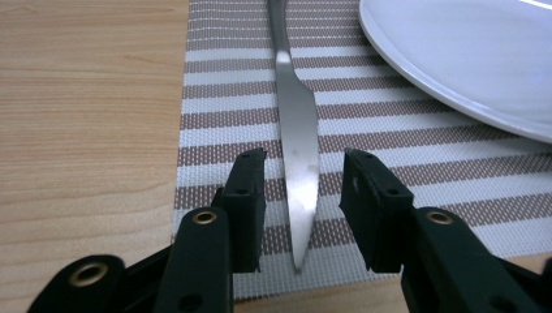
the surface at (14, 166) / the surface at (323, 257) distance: 142 mm
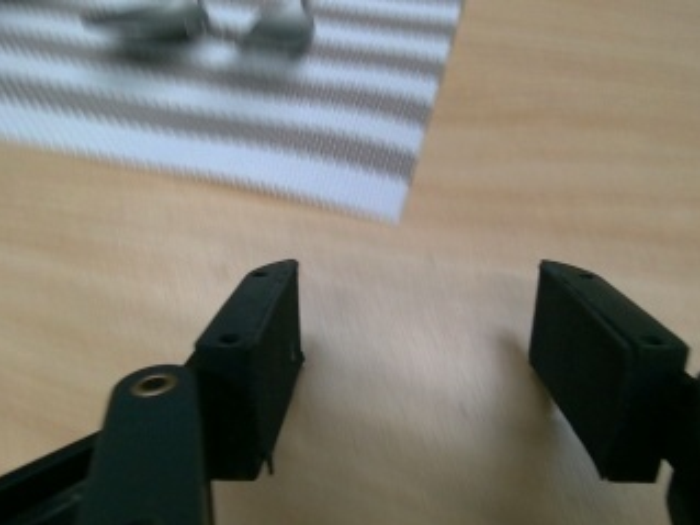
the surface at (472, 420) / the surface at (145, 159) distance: 117 mm
